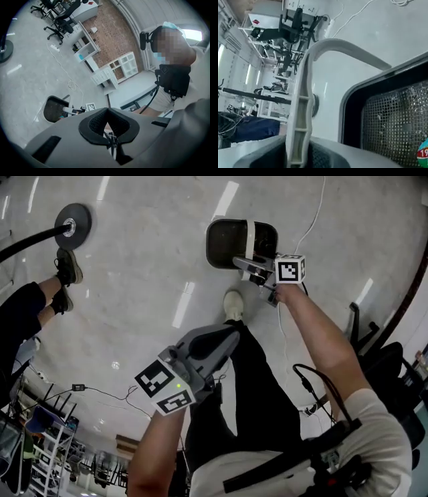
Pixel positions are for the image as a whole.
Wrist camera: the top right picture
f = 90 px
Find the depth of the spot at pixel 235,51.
The spot at pixel 235,51 sits about 2.686 m away.
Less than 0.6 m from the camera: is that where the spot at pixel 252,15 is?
No
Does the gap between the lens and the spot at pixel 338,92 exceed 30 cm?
Yes
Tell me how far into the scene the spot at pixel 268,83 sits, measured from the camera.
4.074 m or so.
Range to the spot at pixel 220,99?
Around 2.228 m.
